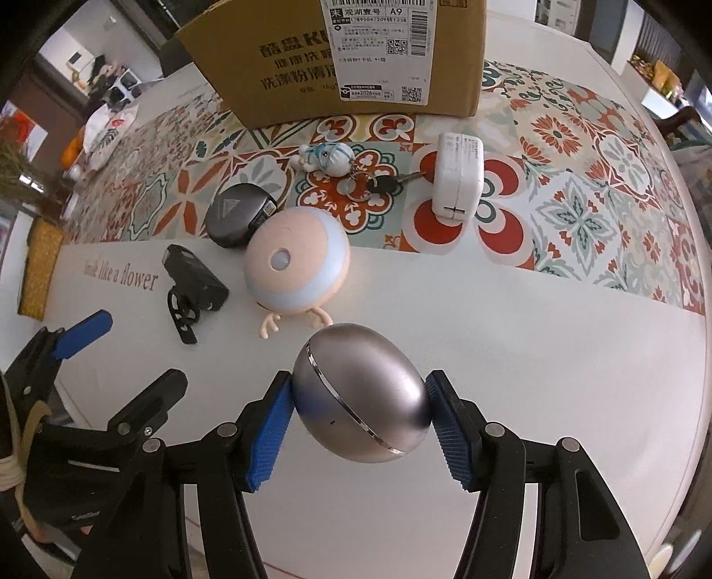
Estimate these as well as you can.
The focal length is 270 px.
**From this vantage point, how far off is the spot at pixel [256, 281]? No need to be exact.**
0.16 meters

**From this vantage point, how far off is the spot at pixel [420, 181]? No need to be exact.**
0.18 meters

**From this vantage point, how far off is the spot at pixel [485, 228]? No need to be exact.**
0.17 meters

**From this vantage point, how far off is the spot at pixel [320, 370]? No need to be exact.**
0.10 meters

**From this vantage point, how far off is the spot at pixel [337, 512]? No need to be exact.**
0.15 meters

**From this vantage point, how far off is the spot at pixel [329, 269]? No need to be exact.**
0.15 meters

